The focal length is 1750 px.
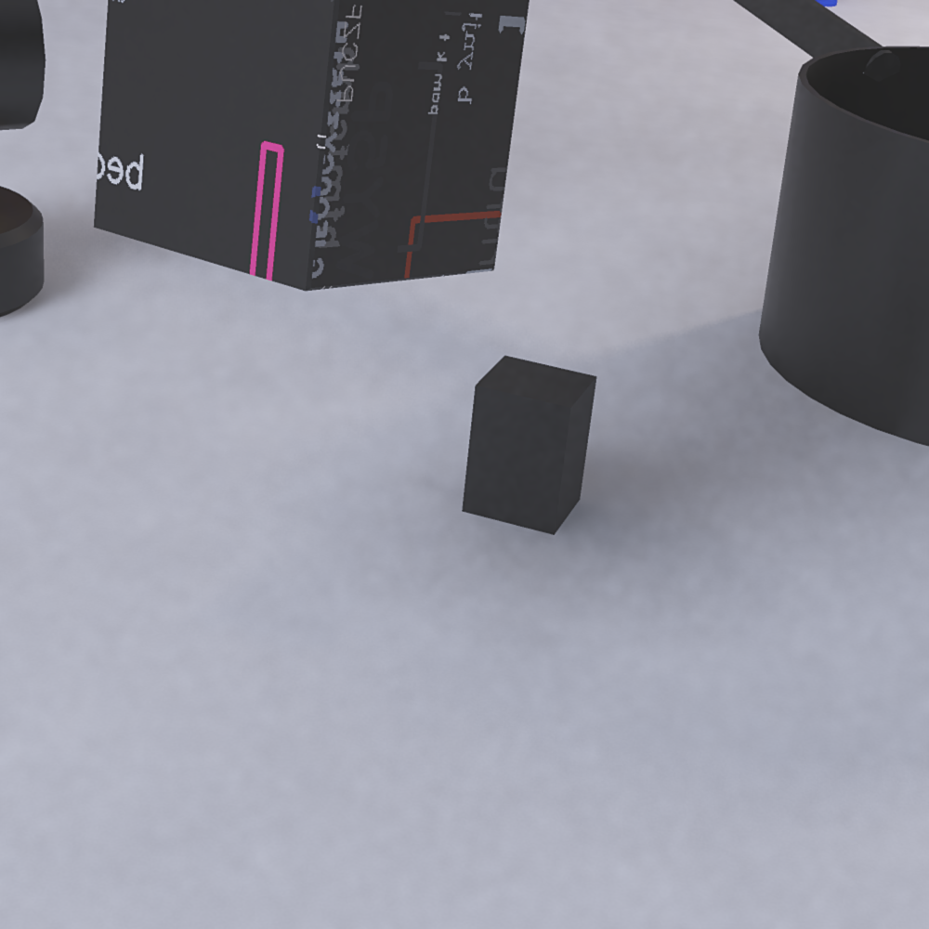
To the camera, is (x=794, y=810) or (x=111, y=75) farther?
(x=794, y=810)

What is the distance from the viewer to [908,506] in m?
0.63

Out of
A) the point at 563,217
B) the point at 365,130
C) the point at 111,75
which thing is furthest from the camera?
the point at 563,217

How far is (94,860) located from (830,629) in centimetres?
24.3

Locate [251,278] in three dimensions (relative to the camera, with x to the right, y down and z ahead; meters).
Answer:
(-0.094, -0.082, 0.772)

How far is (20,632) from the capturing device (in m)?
0.50

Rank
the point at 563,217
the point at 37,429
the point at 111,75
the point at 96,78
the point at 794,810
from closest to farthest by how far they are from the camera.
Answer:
1. the point at 111,75
2. the point at 794,810
3. the point at 37,429
4. the point at 563,217
5. the point at 96,78

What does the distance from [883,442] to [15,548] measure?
0.33 metres

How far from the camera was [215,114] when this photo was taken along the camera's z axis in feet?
1.27

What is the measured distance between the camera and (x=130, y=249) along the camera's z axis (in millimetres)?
790

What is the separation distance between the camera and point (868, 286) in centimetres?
67.2

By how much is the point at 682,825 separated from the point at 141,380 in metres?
0.30

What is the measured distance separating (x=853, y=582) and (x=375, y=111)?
0.882 ft

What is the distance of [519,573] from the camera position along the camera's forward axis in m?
0.56

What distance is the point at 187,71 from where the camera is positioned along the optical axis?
0.39 m

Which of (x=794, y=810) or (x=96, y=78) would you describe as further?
(x=96, y=78)

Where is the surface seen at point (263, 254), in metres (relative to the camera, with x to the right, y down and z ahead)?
(-0.044, -0.046, 0.386)

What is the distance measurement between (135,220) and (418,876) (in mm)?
170

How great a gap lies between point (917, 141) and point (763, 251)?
9.21 inches

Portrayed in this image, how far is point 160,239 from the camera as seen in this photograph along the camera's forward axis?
0.41m

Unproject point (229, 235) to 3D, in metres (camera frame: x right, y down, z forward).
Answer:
(-0.052, -0.051, 0.392)

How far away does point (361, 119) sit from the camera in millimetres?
377

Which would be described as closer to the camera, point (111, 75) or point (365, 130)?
point (365, 130)
